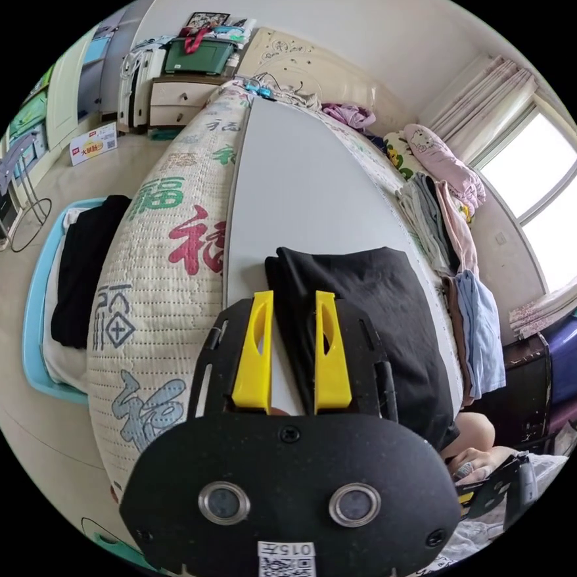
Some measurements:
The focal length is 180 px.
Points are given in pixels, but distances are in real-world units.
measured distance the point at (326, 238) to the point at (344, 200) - 17.2 cm
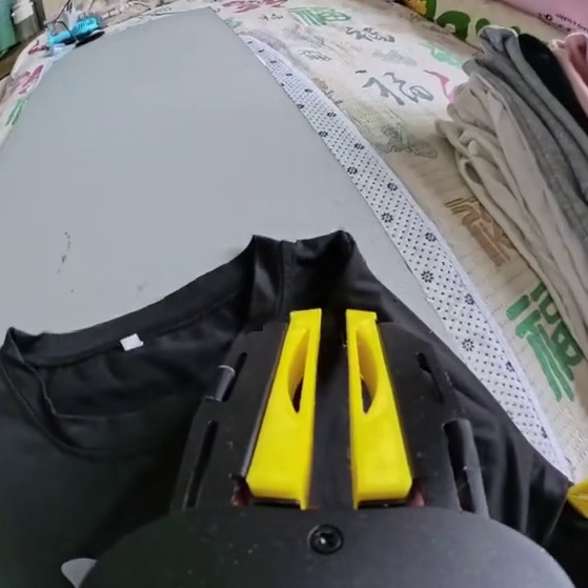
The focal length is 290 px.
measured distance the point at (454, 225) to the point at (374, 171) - 9.6 cm
